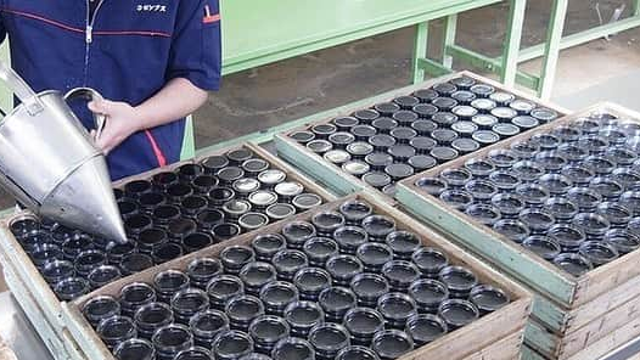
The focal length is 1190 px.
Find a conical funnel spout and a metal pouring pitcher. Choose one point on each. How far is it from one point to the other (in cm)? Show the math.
Conical funnel spout: pixel (86, 202), depth ≈ 189.1 cm
Metal pouring pitcher: pixel (48, 156), depth ≈ 184.6 cm
Offset across the image ≈ 8.7 cm
Depth offset = 189.1 - 184.6 = 4.5 cm
Distance = √(offset across the image² + depth offset²) = √(8.7² + 4.5²) = 9.8 cm
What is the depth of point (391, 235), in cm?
199.7
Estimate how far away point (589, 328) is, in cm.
193.6
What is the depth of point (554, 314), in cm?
189.2
